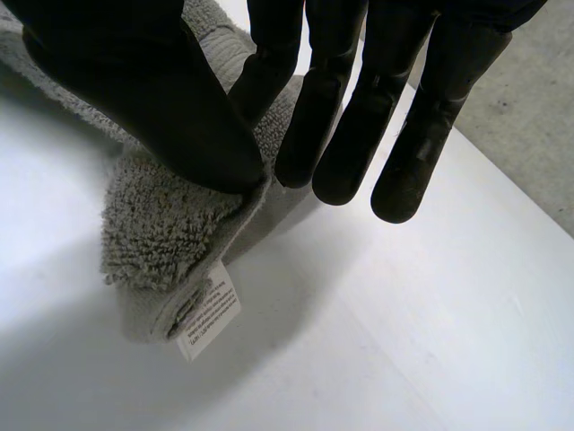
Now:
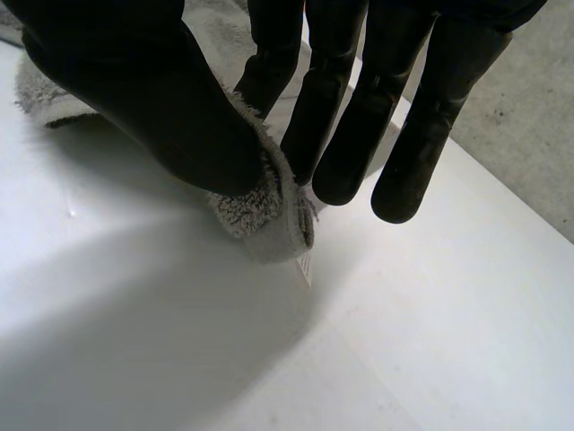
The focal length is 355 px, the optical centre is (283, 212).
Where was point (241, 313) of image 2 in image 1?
[251, 263]
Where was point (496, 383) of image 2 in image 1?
[473, 341]
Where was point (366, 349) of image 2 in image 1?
[357, 302]
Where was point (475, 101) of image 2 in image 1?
[480, 91]
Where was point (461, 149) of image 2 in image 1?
[464, 138]
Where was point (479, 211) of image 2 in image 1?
[475, 196]
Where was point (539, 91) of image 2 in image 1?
[542, 82]
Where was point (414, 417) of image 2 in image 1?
[396, 359]
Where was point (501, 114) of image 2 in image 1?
[504, 104]
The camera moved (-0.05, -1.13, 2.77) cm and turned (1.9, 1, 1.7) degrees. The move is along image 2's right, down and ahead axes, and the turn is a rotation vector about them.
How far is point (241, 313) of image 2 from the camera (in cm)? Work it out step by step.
Same point in image 1: (251, 263)
Lens distortion: small
With the camera's turn undone = (251, 263) rotated by (-1.9, -1, -1.7) degrees = (246, 276)
Shift in y = 276 - 313 = -37 px
Pixels from centre = 276 - 212 = 64 px
Depth = (focal length × move down - pixels from centre × move ahead) / shift = (355 × (-1.13) - 64 × 2.77) / (-37) = (-401.15 - 177.28) / (-37) = -578.43 / (-37) = 15.6 cm
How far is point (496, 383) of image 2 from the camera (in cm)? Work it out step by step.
Same point in image 1: (473, 341)
Lens distortion: small
With the camera's turn undone = (473, 341) rotated by (-1.9, -1, -1.7) degrees = (471, 348)
Shift in y = 348 - 383 = -35 px
Pixels from centre = 348 - 212 = 136 px
Depth = (focal length × move down - pixels from centre × move ahead) / shift = (355 × (-1.13) - 136 × 2.77) / (-35) = (-401.15 - 376.72) / (-35) = -777.87 / (-35) = 22.2 cm
